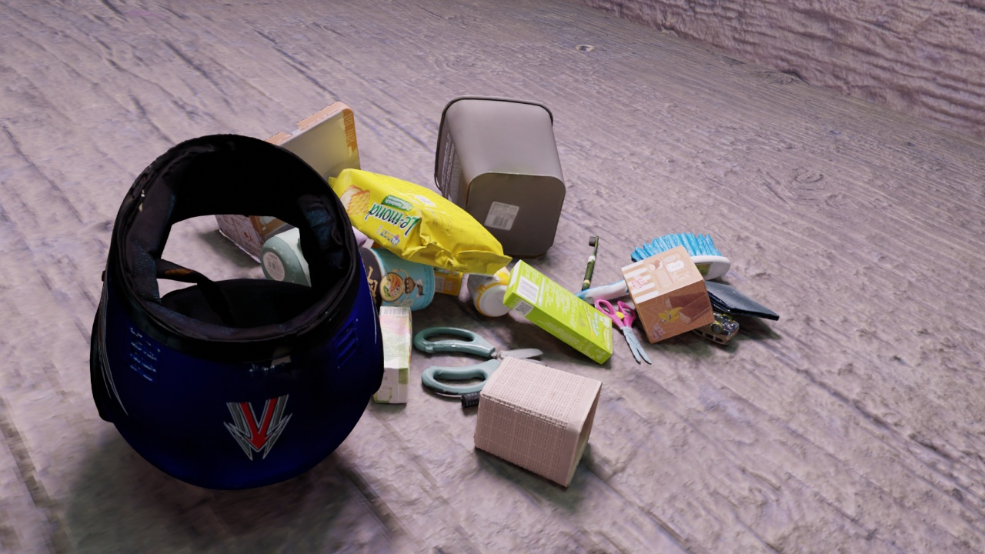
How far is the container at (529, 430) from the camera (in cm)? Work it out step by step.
Edges: (478, 402), (589, 435)
Real span across the line of sight ≈ 12.3 cm
Span in pixels = √((589 − 478)² + (435 − 402)²) = 116 px
Focal length ≈ 710 px
Distance from the camera = focal length × real span ÷ span in pixels = 710 × 12.3 ÷ 116 = 75.3 cm
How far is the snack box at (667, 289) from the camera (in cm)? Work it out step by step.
Edges: (654, 255), (684, 332)
Real span across the line of sight ≈ 11.6 cm
Span in pixels = √((684 − 654)² + (332 − 255)²) = 83 px
Distance from the camera = focal length × real span ÷ span in pixels = 710 × 11.6 ÷ 83 = 99.2 cm
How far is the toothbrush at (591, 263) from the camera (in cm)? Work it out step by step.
Edges: (594, 235), (586, 290)
Real span across the line of sight ≈ 8.8 cm
Span in pixels = √((594 − 586)² + (290 − 235)²) = 56 px
Distance from the camera = focal length × real span ÷ span in pixels = 710 × 8.8 ÷ 56 = 111.6 cm
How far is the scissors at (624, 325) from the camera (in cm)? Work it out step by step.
Edges: (601, 298), (650, 363)
Real span across the line of sight ≈ 11.3 cm
Span in pixels = √((650 − 601)² + (363 − 298)²) = 81 px
Distance from the camera = focal length × real span ÷ span in pixels = 710 × 11.3 ÷ 81 = 99.0 cm
